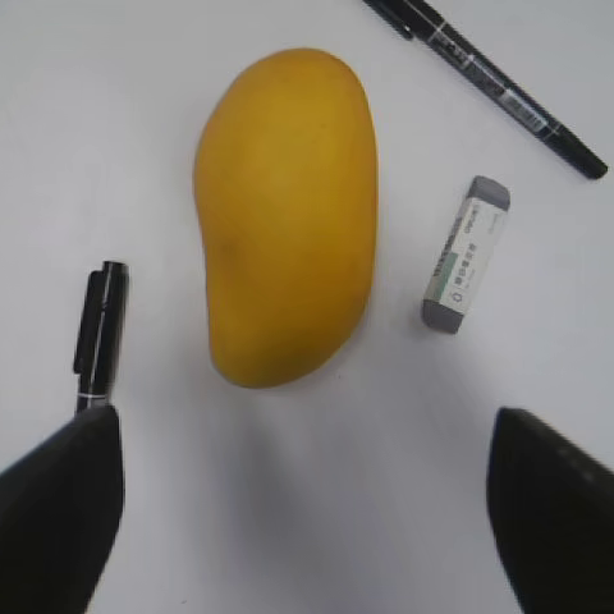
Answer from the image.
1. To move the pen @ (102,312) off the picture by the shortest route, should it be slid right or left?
left
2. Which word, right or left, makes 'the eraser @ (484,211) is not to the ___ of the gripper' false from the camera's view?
right
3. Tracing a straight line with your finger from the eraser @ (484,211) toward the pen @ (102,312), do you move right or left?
left
